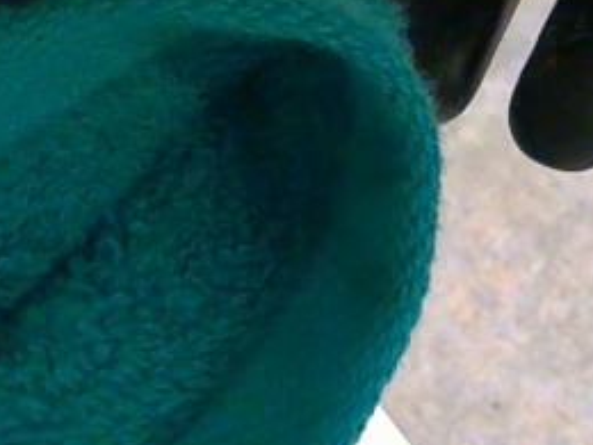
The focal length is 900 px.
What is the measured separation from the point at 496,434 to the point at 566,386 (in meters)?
0.09

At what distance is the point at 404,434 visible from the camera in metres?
0.96

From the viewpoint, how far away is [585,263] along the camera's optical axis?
0.86 meters

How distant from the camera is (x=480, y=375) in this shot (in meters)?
0.91

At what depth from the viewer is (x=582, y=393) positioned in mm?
838

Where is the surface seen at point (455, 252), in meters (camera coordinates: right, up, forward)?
(0.168, -0.030, 0.962)

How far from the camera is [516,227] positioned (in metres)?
0.92

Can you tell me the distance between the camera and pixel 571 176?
88.4 cm

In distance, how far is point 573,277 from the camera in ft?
2.84

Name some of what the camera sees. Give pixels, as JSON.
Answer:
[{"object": "towel", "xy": [30, 382]}]

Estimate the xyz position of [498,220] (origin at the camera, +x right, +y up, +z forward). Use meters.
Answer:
(0.208, 0.003, 0.932)

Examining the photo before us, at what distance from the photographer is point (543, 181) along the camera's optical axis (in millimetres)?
903
